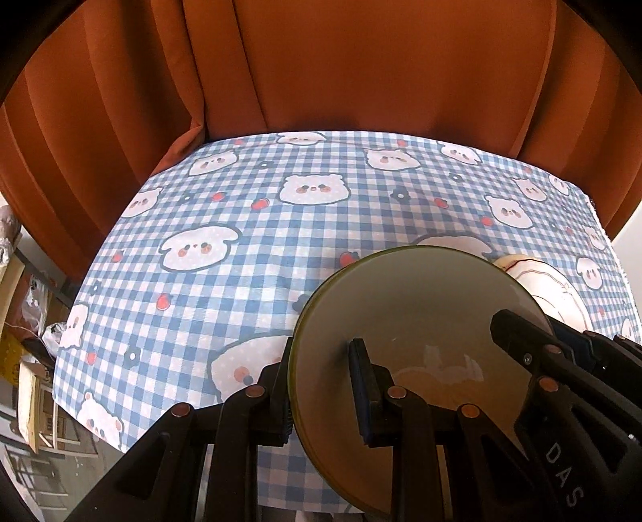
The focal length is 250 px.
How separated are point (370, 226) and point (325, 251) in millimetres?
68

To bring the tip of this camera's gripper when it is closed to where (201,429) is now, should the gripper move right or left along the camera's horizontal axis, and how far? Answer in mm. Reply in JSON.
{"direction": "left", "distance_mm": 39}

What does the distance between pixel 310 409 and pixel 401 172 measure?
0.380 m

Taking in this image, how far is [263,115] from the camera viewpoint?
413 millimetres

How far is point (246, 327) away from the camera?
22.6cm

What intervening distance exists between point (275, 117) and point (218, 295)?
1.280 ft

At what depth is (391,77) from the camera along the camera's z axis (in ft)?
1.072

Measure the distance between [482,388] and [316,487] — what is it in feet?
0.483

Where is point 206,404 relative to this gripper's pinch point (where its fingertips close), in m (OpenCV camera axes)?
(-0.105, 0.077, 0.054)

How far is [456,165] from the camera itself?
387 millimetres

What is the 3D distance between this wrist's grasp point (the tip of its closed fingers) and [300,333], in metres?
0.040

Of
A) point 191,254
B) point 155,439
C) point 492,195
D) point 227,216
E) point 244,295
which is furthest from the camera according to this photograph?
point 492,195

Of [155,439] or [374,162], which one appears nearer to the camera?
[155,439]

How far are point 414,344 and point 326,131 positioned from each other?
0.474 m

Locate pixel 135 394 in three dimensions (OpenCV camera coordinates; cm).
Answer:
(-19.6, 11.9, 18.2)

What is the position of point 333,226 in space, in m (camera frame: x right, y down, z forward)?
(0.013, -0.065, 0.294)

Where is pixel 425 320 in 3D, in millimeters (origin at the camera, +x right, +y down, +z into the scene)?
(57, 22, 127)

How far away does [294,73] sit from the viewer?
0.331 m

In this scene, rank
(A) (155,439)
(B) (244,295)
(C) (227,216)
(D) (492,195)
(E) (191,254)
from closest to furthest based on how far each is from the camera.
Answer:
(A) (155,439)
(B) (244,295)
(E) (191,254)
(C) (227,216)
(D) (492,195)

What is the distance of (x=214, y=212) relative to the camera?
31.8 cm

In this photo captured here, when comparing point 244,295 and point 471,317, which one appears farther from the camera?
point 244,295

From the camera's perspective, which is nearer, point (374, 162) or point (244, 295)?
point (244, 295)

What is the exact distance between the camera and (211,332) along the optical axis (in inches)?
8.78

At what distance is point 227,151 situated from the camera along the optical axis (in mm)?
421

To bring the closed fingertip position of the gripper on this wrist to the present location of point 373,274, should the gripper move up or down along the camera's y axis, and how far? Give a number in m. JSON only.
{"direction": "up", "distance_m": 0.038}

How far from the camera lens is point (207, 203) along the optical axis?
1.085 ft

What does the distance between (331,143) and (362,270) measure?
1.274ft
